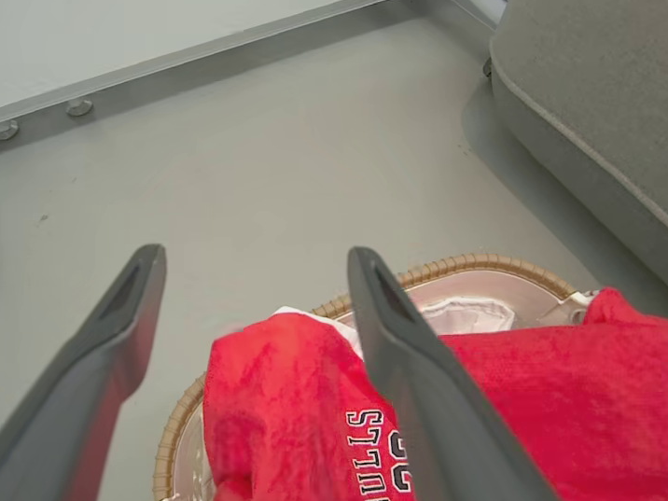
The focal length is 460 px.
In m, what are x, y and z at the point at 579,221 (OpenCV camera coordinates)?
(0.265, -0.033, 0.551)

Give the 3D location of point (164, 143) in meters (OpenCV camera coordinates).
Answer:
(-0.217, -0.140, 0.560)

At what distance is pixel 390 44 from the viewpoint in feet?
2.282

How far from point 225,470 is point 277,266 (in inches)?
10.52

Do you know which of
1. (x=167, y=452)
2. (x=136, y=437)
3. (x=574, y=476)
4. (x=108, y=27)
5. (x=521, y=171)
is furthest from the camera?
(x=521, y=171)

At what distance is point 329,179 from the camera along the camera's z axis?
553 millimetres

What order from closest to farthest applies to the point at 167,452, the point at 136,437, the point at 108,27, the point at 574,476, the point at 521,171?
the point at 167,452 → the point at 574,476 → the point at 136,437 → the point at 108,27 → the point at 521,171

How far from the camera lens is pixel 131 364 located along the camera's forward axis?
0.078 meters

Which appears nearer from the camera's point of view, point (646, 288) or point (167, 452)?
point (167, 452)

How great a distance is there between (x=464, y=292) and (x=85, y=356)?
31.7 centimetres

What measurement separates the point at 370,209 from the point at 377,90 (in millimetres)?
202

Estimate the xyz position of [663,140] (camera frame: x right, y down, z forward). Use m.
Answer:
(0.248, -0.084, 0.386)

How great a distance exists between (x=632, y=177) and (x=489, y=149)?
0.193 meters

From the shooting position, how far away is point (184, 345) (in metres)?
0.431

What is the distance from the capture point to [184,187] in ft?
1.728

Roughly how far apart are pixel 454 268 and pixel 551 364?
0.262 feet

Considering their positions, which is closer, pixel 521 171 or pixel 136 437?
pixel 136 437

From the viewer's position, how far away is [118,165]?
53.6 centimetres

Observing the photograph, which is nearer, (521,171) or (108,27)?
(108,27)

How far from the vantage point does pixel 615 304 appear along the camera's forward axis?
0.310 m

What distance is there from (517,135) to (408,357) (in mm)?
501

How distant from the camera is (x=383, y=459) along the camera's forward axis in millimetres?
286

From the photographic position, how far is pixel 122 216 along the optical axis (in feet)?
1.632
